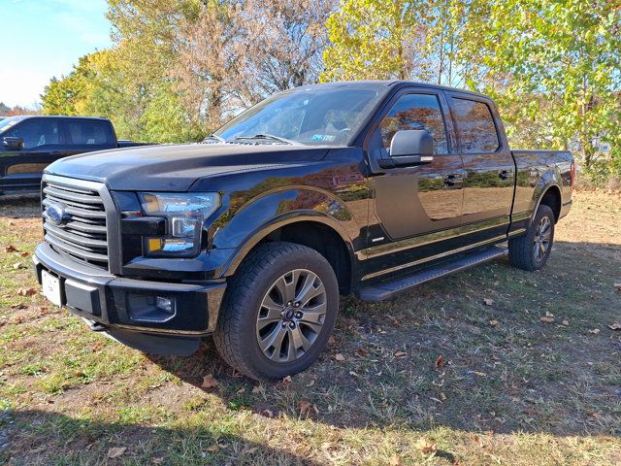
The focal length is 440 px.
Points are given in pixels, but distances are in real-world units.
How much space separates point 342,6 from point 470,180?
39.6ft

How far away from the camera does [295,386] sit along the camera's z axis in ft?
9.09

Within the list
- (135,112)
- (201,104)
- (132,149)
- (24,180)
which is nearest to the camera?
(132,149)

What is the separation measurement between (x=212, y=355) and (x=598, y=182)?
13.5 m

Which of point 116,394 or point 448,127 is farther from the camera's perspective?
point 448,127

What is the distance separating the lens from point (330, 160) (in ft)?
9.57

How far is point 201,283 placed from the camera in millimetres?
2311

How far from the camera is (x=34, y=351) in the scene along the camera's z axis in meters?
3.07

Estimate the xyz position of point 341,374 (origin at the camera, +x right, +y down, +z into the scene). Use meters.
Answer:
(0.20, 0.94, 2.94)

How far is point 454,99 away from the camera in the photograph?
418cm

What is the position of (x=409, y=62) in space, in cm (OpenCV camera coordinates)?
(328, -562, 1462)

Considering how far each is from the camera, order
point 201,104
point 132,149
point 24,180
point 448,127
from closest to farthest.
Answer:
point 132,149
point 448,127
point 24,180
point 201,104

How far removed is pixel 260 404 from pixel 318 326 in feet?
2.03

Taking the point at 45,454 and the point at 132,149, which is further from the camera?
the point at 132,149

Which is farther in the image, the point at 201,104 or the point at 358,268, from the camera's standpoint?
the point at 201,104

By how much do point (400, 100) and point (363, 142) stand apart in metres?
0.64

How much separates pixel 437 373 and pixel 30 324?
3.09 meters

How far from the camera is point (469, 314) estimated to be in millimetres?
4074

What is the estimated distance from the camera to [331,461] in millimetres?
2189

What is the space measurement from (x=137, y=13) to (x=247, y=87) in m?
11.5

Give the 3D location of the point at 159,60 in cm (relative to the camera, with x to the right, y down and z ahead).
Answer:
(-862, -984, 2530)

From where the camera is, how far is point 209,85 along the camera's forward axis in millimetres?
20203

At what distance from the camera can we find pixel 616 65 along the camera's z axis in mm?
9477
